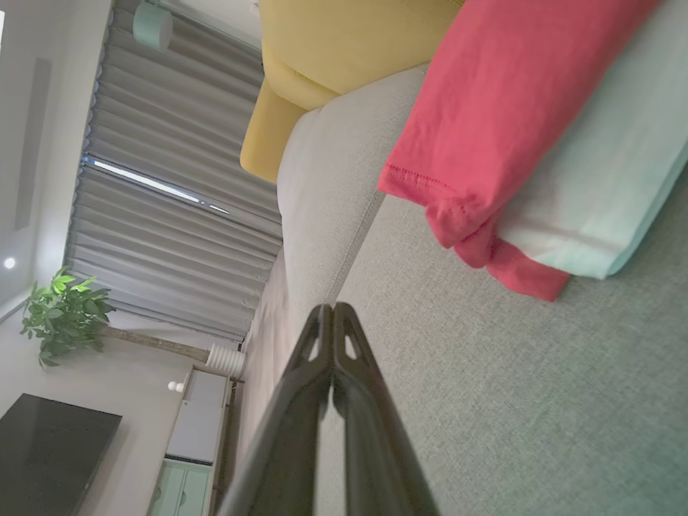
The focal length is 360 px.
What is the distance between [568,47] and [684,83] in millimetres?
38

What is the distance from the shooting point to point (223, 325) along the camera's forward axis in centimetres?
399.5

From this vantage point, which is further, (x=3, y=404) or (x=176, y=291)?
(x=176, y=291)

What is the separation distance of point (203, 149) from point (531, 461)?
3.682 m

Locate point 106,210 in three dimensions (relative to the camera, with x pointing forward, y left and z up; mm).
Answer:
(3389, 2314, 469)

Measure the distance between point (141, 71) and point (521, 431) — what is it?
3825mm

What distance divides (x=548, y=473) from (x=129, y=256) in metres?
4.145

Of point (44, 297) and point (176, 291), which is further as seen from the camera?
point (176, 291)

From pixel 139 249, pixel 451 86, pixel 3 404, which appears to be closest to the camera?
pixel 451 86

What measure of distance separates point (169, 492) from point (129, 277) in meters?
2.430

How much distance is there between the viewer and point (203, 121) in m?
3.281

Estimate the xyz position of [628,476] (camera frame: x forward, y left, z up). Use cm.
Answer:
(10.8, -9.1, -7.0)

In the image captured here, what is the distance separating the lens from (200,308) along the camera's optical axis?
12.759 ft

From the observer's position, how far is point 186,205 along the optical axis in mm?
3507

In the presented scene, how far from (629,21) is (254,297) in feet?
13.212

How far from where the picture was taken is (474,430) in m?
0.163

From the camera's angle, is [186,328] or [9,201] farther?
[186,328]

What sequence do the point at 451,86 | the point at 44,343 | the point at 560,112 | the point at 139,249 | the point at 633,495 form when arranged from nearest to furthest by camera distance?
1. the point at 633,495
2. the point at 560,112
3. the point at 451,86
4. the point at 44,343
5. the point at 139,249

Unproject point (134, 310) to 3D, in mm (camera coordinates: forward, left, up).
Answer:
(3754, 2303, -569)

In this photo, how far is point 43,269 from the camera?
3.398m

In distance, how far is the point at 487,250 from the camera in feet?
0.530

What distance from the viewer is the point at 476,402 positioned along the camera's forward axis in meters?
0.168

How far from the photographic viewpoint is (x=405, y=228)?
31.2cm
